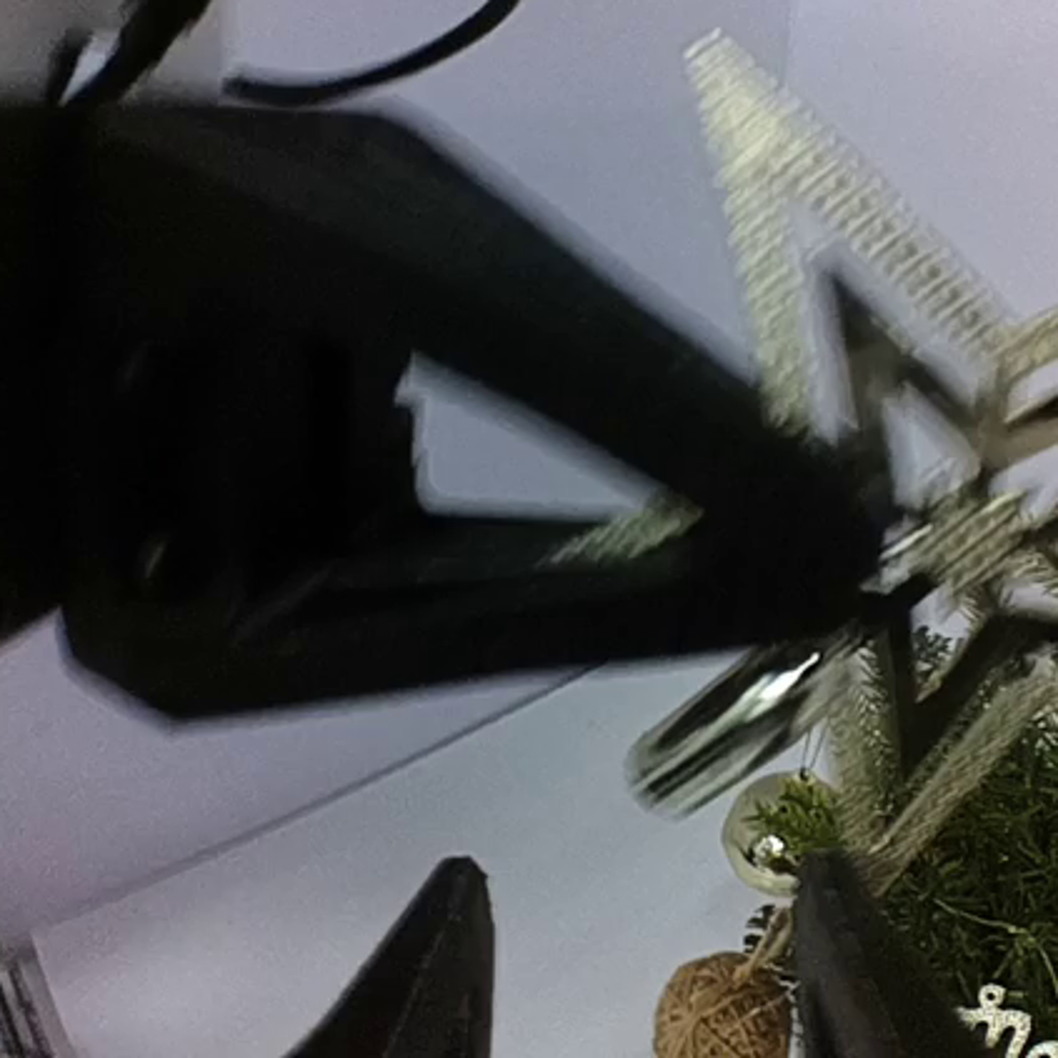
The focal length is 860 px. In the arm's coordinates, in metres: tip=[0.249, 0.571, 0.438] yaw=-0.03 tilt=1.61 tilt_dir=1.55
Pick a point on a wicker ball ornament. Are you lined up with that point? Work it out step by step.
Wicker ball ornament: pixel (721, 1009)
Spot straight below the gripper: (645, 897)
Gap right in the image ≈ 0.037 m
Gap up in the image ≈ 0.086 m (measured in the arm's xy plane; from this camera angle, the point appears below the landing spot)
Image right, in the arm's axes = (cos(yaw), sin(yaw)) = (cos(-0.03), sin(-0.03)) = (1.000, -0.030)
Image up, in the arm's axes = (-sin(yaw), cos(yaw)) = (0.030, 1.000)
Move = gap right · image right + gap up · image up = 0.037 · (1.000, -0.030) + 0.086 · (0.030, 1.000) = (0.040, 0.085) m
Goal = tip + move = (0.249, 0.571) + (0.040, 0.085) = (0.289, 0.656) m
Length of the move = √(0.040² + 0.085²) = 0.094 m
Lined up (within 0.02 m)? 0.094 ≥ 0.02, so no
